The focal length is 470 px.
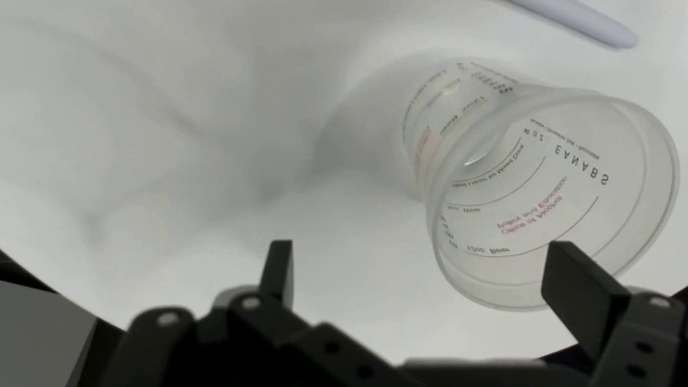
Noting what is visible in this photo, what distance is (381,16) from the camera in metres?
0.238

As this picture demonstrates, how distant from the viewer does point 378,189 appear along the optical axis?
0.940ft

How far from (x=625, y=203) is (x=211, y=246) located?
224 mm

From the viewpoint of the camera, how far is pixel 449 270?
0.201 meters

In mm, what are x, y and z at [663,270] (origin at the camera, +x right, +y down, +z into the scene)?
(238, 58, 354)

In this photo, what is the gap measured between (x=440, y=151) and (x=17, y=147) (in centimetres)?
21.8

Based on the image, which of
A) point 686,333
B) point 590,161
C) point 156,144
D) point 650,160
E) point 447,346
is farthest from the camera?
point 447,346

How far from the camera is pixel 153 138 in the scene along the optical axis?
0.825ft

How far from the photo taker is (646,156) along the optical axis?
0.186 metres

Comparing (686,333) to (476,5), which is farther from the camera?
(476,5)

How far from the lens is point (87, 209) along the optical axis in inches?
10.45

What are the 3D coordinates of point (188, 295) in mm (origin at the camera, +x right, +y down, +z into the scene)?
(-103, 68, 305)

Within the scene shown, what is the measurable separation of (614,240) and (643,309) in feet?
0.352

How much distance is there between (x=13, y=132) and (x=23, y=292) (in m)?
0.935

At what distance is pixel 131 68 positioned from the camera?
0.232 m

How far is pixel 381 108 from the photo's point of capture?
26.2cm

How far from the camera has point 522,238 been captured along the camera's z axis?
0.797 feet

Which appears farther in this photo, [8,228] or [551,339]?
[551,339]

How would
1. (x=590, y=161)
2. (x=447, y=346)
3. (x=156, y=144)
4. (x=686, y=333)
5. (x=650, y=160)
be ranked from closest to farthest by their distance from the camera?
(x=686, y=333) → (x=650, y=160) → (x=590, y=161) → (x=156, y=144) → (x=447, y=346)

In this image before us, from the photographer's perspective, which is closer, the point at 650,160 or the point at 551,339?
the point at 650,160

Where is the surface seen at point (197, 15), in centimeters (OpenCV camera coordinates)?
(-7.1, -8.6, 22.5)

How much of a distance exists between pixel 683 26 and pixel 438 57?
0.449 ft

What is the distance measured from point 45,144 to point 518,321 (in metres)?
0.337
